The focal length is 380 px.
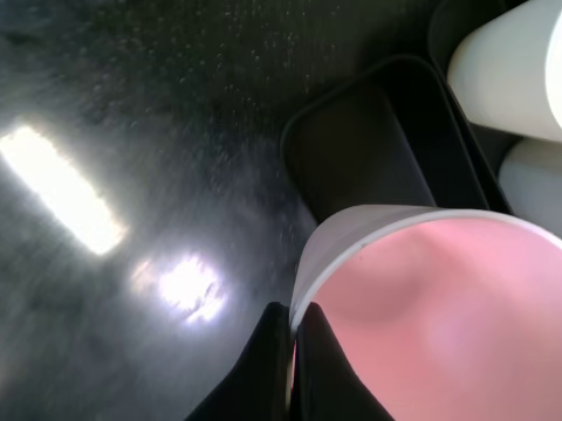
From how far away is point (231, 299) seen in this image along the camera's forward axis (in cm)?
22.5

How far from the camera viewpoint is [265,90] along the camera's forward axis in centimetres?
20.8

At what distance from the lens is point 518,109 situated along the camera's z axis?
183 mm

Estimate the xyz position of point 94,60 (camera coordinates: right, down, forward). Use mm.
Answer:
(-93, -75, 186)

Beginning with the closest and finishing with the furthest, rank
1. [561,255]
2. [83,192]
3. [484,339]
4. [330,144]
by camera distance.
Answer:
[561,255], [484,339], [83,192], [330,144]

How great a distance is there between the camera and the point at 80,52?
18.3cm

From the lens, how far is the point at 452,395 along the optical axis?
13.2 centimetres

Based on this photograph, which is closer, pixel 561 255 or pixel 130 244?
pixel 561 255

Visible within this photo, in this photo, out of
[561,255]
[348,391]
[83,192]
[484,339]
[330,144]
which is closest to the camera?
[348,391]

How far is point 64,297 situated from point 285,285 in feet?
0.405

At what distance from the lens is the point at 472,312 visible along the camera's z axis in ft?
0.450

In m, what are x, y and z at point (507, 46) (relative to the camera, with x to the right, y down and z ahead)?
(0.109, -0.079, 0.185)

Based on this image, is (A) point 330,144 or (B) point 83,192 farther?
(A) point 330,144

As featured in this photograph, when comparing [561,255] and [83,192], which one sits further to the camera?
[83,192]

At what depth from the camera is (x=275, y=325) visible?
3.35 inches

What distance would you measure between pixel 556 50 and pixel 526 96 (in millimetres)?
21

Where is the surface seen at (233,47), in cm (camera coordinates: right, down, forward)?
(-2.5, -8.7, 20.0)

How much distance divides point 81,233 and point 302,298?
158 mm

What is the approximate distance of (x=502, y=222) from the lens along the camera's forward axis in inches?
3.97

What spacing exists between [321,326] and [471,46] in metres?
0.202

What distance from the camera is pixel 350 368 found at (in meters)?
0.068

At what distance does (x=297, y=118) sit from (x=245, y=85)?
3.4cm
